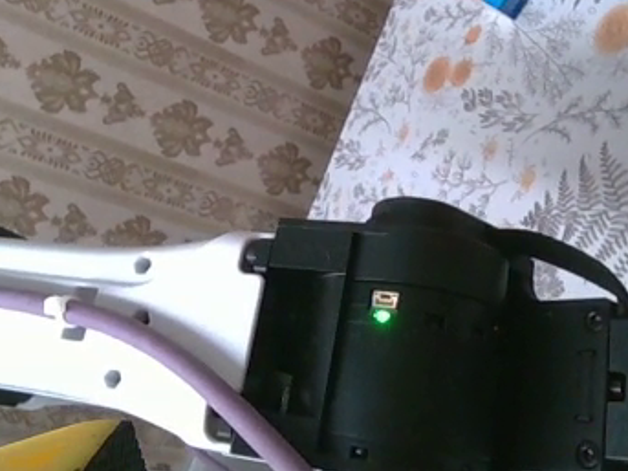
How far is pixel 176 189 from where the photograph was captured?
84.0 centimetres

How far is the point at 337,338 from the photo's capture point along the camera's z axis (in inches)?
7.56

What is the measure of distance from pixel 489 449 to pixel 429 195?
0.474 m

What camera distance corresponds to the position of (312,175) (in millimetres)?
905

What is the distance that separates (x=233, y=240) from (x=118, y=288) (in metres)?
0.039

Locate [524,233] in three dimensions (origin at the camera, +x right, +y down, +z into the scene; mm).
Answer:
(68, -1, 225)

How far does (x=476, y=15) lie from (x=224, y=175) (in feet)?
1.163

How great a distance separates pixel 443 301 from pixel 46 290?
4.84 inches

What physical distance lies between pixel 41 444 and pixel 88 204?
749 mm

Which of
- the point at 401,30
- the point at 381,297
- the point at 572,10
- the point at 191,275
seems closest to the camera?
the point at 381,297

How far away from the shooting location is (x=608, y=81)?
0.500 m

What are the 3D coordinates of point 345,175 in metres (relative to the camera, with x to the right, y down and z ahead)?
(0.035, -0.068, 0.794)

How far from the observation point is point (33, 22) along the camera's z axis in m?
0.734

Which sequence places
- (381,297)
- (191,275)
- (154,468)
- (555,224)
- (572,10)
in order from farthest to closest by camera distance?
(154,468)
(572,10)
(555,224)
(191,275)
(381,297)

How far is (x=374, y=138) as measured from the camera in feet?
2.499

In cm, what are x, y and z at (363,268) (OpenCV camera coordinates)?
(1.4, 0.9, 19.5)

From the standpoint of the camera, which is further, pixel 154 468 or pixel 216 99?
pixel 154 468

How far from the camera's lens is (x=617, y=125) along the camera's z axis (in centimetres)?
48.2

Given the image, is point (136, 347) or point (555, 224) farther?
point (555, 224)

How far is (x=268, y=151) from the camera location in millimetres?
874

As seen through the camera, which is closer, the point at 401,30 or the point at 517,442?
the point at 517,442

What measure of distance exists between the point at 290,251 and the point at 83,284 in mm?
68

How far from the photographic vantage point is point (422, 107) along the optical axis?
0.700 meters
